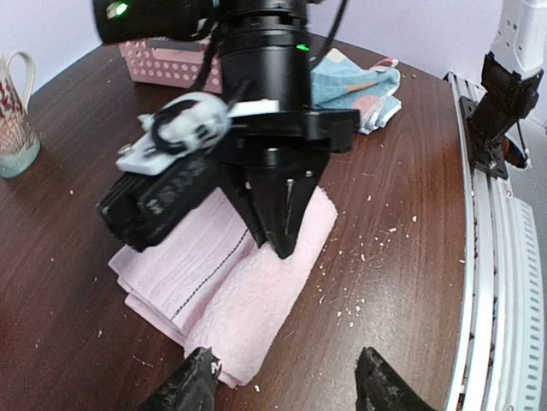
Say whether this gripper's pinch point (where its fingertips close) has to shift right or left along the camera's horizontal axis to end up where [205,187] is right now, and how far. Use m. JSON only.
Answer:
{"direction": "left", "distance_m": 0.032}

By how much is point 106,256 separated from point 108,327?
0.07 meters

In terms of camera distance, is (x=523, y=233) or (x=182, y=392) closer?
(x=182, y=392)

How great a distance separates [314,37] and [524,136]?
469 mm

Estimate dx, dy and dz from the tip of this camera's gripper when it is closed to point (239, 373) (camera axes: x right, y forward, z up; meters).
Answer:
(-0.025, 0.053, -0.038)

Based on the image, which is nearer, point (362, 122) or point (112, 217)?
point (112, 217)

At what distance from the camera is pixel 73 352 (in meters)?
0.17

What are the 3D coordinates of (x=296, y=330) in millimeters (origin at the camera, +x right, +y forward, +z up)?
(12, 209, -90)

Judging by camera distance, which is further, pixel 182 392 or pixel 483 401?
pixel 483 401

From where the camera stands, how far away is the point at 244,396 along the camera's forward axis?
178 mm

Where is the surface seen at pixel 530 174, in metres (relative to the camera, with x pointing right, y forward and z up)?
(0.410, 0.348, 0.066)

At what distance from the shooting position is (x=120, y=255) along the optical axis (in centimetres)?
20.6

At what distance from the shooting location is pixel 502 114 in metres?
0.31

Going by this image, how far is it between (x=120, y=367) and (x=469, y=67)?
2.479ft

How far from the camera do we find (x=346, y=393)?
0.18 metres

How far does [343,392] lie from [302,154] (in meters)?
0.17

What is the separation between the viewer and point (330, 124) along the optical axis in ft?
0.45

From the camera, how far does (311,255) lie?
0.21m

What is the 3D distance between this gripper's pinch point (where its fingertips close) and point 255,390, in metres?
0.12

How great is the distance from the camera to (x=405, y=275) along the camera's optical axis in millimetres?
242

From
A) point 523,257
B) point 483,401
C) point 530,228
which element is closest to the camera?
point 483,401

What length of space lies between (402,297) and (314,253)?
0.09 meters

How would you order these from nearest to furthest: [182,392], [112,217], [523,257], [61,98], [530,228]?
1. [182,392]
2. [112,217]
3. [523,257]
4. [530,228]
5. [61,98]

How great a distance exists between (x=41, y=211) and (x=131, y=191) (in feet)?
0.82

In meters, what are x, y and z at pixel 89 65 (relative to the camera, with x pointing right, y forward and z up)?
(-0.357, 0.406, 0.276)

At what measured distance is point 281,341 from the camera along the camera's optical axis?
204 mm

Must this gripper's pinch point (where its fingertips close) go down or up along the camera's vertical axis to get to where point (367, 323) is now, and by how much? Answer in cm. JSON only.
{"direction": "down", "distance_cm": 3.6}
